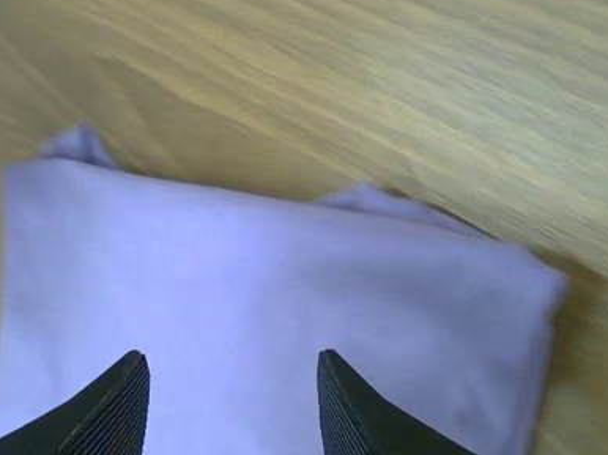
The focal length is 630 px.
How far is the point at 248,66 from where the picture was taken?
0.248 m

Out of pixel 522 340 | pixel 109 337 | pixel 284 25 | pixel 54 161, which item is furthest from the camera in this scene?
pixel 54 161

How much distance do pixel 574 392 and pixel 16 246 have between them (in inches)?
10.35

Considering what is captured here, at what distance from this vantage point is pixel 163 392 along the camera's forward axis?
0.244 meters

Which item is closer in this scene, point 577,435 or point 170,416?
point 577,435

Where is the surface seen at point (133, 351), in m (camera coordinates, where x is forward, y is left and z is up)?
(0.149, 0.042, -0.031)

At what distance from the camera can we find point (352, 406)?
0.104 metres

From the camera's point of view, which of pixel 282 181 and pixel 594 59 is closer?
pixel 594 59

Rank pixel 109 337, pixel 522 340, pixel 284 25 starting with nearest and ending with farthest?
pixel 522 340 < pixel 284 25 < pixel 109 337

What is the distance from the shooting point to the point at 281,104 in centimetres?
23.8

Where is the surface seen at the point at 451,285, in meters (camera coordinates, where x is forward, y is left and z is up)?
(0.180, -0.042, -0.017)

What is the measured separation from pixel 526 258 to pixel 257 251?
0.089m

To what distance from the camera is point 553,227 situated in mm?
181

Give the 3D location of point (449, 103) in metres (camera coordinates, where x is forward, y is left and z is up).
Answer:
(0.200, -0.044, 0.038)

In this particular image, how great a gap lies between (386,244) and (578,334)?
59 millimetres

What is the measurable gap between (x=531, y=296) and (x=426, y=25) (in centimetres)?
9.2

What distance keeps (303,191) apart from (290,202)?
1.3cm

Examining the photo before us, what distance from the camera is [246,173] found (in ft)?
0.814

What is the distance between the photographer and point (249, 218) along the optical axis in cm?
22.4

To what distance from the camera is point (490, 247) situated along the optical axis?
178mm

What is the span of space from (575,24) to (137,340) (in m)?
0.192

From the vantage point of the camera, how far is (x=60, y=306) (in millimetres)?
289
